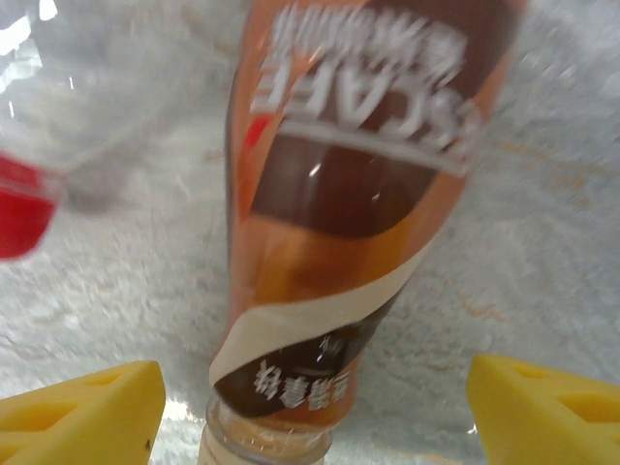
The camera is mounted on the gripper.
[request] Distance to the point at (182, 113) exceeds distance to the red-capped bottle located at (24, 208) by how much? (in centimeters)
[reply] 3.1 cm.
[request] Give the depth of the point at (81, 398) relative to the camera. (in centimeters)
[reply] 7.1 cm.
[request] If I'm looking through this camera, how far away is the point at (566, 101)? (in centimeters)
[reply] 11.5 cm.
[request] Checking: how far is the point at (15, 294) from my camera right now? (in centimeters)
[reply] 12.2 cm.
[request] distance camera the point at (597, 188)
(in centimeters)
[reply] 11.4 cm.
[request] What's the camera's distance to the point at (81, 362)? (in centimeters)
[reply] 12.1 cm.
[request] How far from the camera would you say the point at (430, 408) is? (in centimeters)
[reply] 11.4 cm.
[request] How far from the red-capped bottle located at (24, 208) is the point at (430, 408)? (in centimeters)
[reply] 12.3 cm.
